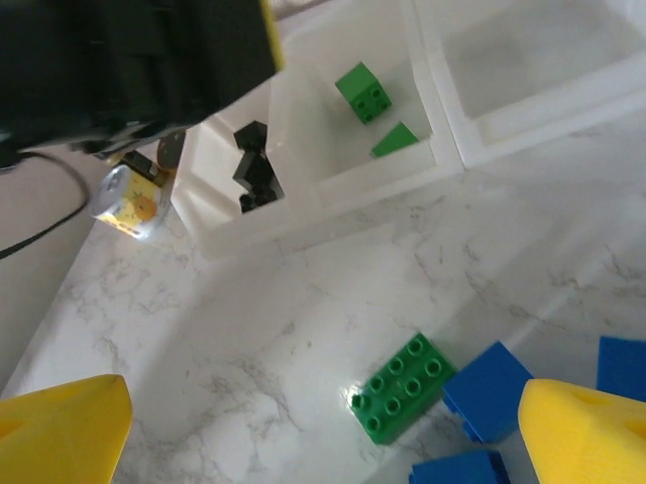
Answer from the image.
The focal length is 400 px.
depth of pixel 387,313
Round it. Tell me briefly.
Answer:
Looks like 11 inches.
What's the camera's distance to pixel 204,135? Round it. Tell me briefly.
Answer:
That's 16 inches.
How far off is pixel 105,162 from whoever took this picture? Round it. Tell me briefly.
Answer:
Estimated at 28 inches.
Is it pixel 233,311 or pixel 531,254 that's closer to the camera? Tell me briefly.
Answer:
Pixel 531,254 is closest.
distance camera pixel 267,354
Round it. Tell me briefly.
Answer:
Approximately 13 inches.
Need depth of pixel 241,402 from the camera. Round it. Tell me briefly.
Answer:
Its depth is about 12 inches.
